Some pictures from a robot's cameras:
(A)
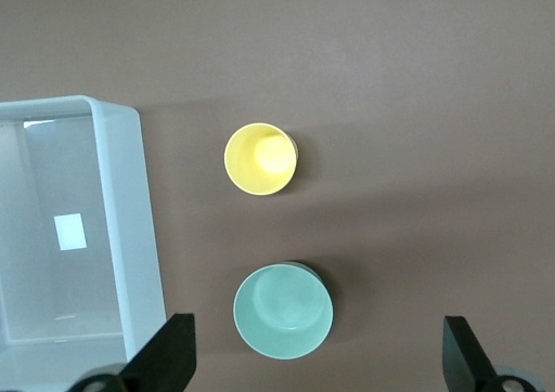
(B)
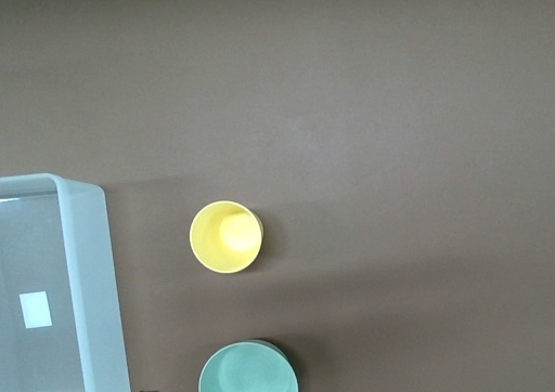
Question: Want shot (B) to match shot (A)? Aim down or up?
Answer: down

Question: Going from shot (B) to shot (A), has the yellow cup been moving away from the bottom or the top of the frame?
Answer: the bottom

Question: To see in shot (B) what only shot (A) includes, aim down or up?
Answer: down

